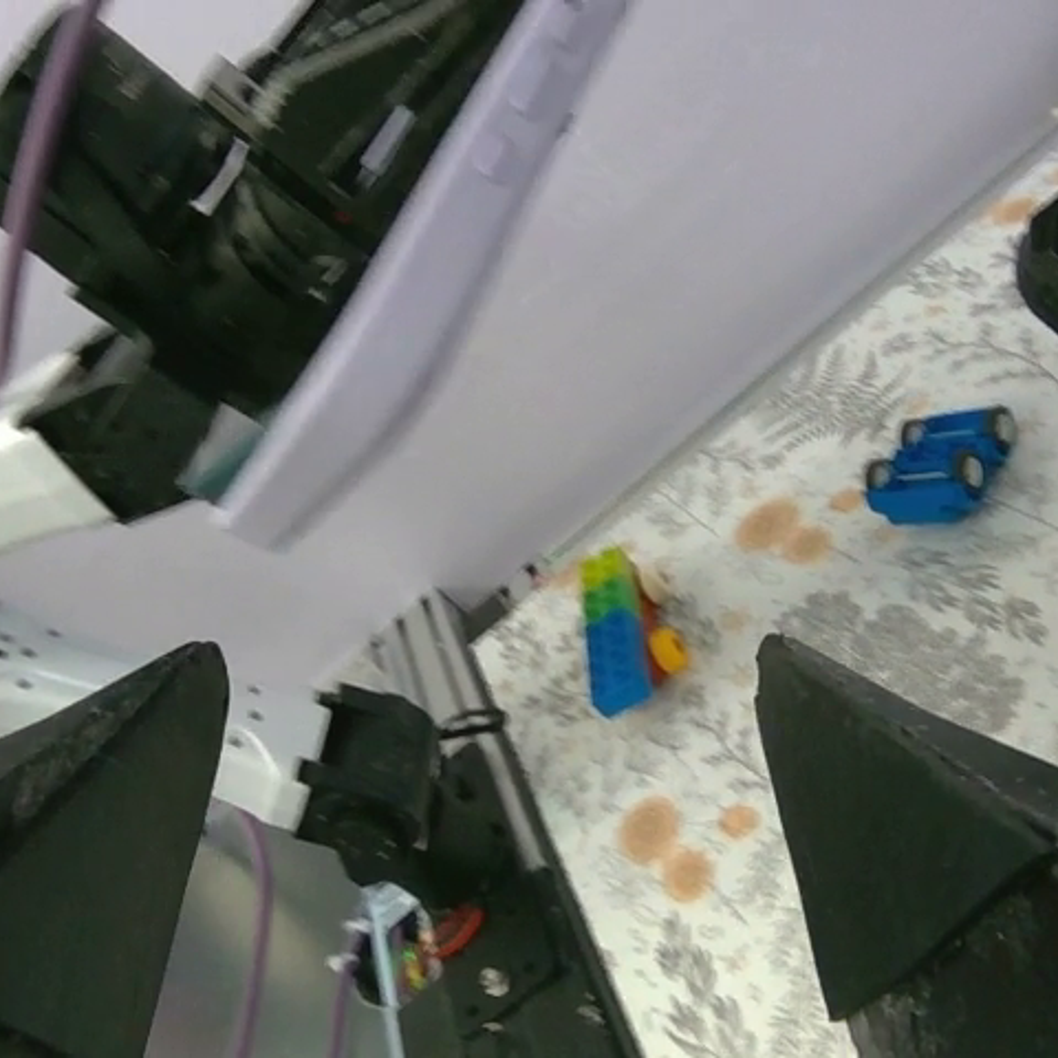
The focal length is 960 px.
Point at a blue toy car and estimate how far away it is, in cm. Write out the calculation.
Pixel: (929, 486)
Edges: (864, 479), (1006, 459)
Apparent size = sqrt((1006 - 864)^2 + (479 - 459)^2) = 143 px
True size: about 7.7 cm
Distance from the camera = focal length * true size / apparent size = 960 * 7.7 / 143 = 51.7 cm
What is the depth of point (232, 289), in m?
0.303
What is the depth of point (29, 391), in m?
0.364
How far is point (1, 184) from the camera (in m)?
0.293
